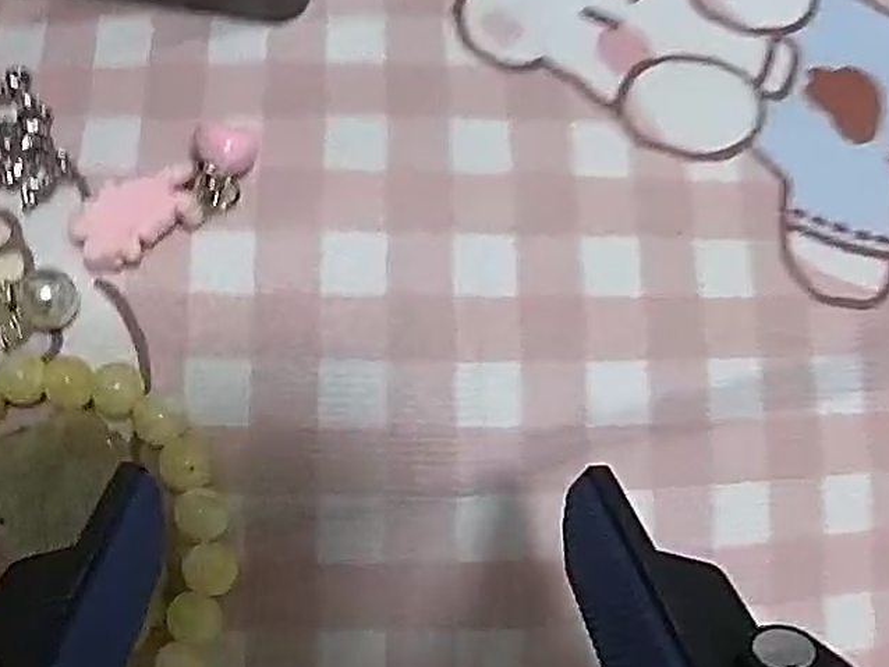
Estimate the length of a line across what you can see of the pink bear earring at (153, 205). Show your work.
Actual size ≈ 3.9 cm
Edge pixels: (81, 251), (257, 141)
Size in the image = √((257 − 81)² + (251 − 141)²) = 208 px
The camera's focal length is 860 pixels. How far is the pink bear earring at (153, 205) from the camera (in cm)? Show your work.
Distance = focal length × actual size ÷ size in the image = 860 × 3.9 ÷ 208 = 16.1 cm
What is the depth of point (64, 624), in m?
0.081
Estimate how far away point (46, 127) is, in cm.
16.6
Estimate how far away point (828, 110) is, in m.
0.170
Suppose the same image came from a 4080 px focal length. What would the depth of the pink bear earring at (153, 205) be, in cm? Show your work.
Distance = focal length × actual size ÷ size in the image = 4080 × 3.9 ÷ 208 = 76.5 cm
